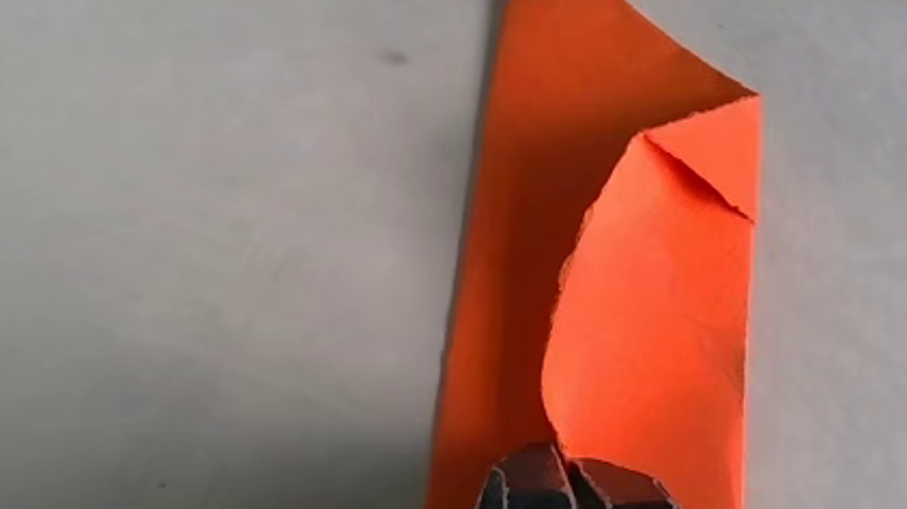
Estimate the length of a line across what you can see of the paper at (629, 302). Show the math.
True size ~ 4.5 cm
Endpoints: (458, 279), (745, 318)
Apparent size = sqrt((745 - 458)**2 + (318 - 279)**2) = 290 px
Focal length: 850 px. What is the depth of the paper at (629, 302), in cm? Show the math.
Distance from the camera = focal length * true size / apparent size = 850 * 4.5 / 290 = 13.2 cm
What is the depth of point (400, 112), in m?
0.134
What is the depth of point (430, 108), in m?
0.136
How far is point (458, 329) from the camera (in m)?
0.116
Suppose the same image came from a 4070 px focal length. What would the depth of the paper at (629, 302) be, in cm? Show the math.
Distance from the camera = focal length * true size / apparent size = 4070 * 4.5 / 290 = 63.2 cm
